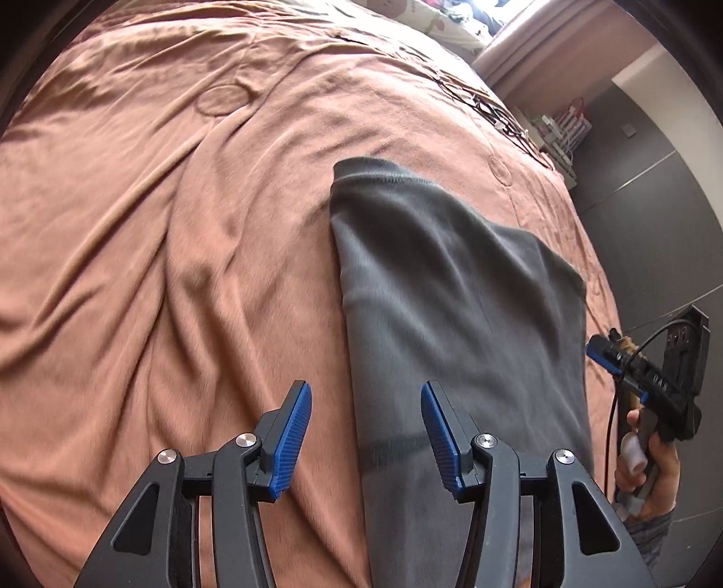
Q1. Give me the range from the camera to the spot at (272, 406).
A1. around 0.116 metres

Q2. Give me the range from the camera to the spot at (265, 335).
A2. around 0.134 metres

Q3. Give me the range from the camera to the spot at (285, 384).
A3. around 0.131 metres

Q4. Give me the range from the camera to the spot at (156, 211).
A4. around 0.127 metres

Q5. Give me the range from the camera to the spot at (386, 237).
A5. around 0.164 metres

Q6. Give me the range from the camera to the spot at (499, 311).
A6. around 0.181 metres

